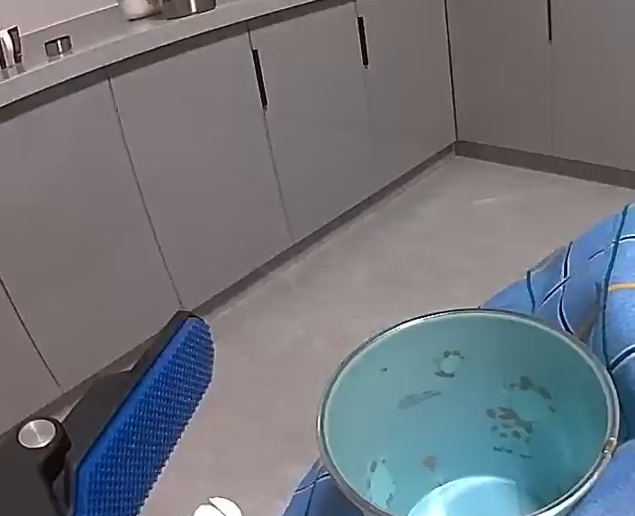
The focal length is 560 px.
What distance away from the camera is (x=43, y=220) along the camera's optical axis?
1.10 meters

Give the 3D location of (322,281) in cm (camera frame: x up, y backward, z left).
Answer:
(-6.7, -160.9, -1.4)

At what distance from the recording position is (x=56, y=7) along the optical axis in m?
1.45

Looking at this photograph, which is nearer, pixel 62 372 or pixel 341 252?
pixel 62 372

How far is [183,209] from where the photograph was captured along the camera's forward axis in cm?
134.5

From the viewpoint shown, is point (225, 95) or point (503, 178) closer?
point (225, 95)

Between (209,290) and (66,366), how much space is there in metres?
0.45

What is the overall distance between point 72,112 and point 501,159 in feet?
4.98

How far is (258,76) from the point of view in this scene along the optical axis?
1.37m

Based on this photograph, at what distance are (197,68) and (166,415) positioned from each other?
4.132ft

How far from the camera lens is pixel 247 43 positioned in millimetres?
1314

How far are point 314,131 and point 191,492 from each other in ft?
3.34

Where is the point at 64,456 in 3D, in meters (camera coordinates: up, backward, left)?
(-0.033, -0.080, 0.042)

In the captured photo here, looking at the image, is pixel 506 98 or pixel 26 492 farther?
pixel 506 98

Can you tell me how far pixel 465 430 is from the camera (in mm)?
531

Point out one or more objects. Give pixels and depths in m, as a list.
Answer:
- teal bucket [470, 455]: 0.544 m

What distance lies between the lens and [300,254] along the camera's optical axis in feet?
5.64

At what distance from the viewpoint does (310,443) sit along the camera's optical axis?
113.4cm
